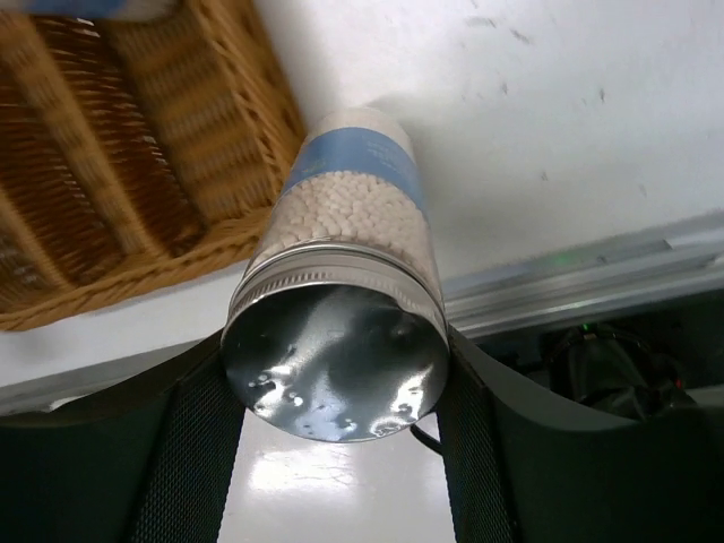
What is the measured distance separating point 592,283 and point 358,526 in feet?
1.086

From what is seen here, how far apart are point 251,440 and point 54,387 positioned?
8.49 inches

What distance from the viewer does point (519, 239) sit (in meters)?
0.281

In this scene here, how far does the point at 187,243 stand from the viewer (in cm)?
28.6

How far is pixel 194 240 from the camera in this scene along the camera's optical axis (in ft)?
0.959

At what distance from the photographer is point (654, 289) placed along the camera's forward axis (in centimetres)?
27.8

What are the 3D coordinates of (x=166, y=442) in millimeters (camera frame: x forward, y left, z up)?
(79, 35, -30)

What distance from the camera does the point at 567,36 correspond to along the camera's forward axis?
8.97 inches

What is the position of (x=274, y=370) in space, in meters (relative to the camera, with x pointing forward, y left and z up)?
(0.110, 0.022, -0.023)

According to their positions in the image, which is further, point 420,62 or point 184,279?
point 184,279

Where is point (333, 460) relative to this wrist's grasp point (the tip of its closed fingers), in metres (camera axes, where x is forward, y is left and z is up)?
(0.256, 0.021, -0.151)

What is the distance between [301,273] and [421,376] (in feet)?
0.127

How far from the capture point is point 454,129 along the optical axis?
26.0 centimetres

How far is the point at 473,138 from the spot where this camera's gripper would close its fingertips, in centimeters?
16.4

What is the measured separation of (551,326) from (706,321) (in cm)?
9.1

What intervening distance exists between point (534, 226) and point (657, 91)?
0.094 m

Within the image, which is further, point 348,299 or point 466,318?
point 466,318

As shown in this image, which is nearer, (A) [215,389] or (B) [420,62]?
(A) [215,389]

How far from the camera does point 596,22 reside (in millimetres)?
222

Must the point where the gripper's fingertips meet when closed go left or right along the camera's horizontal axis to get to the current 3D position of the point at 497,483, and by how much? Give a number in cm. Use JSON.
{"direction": "right", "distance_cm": 3.1}

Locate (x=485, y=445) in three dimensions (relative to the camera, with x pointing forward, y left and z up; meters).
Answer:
(0.088, -0.025, -0.033)

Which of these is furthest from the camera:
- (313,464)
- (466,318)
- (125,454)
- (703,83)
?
(313,464)

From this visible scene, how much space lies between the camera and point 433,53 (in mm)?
244

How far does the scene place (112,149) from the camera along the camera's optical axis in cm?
25.2

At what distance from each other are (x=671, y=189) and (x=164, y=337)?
0.386 metres

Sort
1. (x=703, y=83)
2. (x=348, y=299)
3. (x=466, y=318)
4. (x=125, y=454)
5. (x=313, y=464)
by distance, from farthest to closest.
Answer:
1. (x=313, y=464)
2. (x=466, y=318)
3. (x=703, y=83)
4. (x=348, y=299)
5. (x=125, y=454)

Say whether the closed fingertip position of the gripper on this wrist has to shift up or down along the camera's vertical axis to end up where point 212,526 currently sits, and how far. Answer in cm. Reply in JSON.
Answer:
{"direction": "down", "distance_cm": 4.3}
